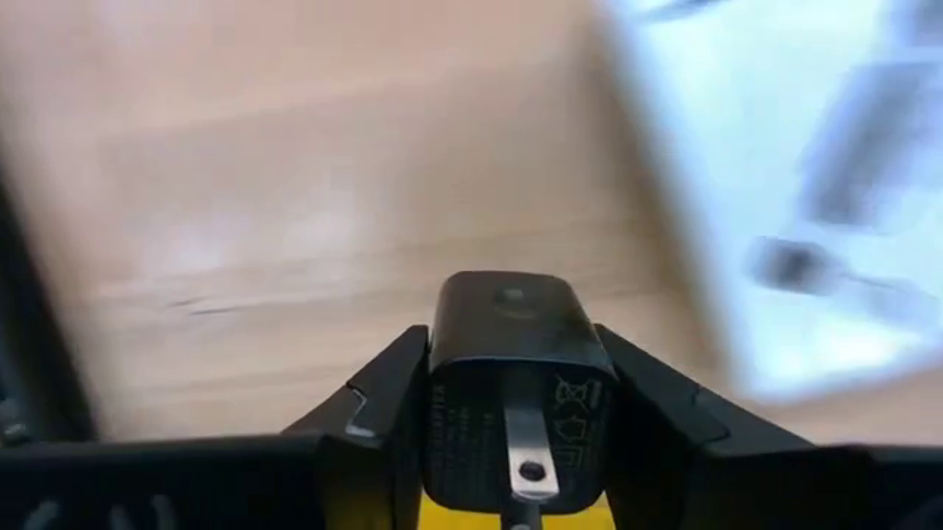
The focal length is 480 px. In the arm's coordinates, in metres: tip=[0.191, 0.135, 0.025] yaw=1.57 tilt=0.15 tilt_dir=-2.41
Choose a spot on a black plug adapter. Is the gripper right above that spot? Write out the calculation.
Black plug adapter: pixel (522, 373)
Spot straight below the gripper: (518, 352)
Offset right in the image ≈ 0.001 m
Offset up in the image ≈ 0.011 m (as if seen from straight overhead; perspective puts the point's pixel below the landing spot)
Image right, in the arm's axes = (cos(yaw), sin(yaw)) = (cos(1.57), sin(1.57)) = (0.001, 1.000)
Image up, in the arm's axes = (-sin(yaw), cos(yaw)) = (-1.000, 0.001)
Move = offset right * image right + offset up * image up = 0.001 * (0.001, 1.000) + 0.011 * (-1.000, 0.001) = (-0.011, 0.001) m
Goal = tip + move = (0.191, 0.135) + (-0.011, 0.001) = (0.180, 0.136) m
Length of the move = sqrt((-0.011)^2 + 0.001^2) = 0.011 m
Lined up (within 0.02 m)? 0.011 < 0.02, so yes
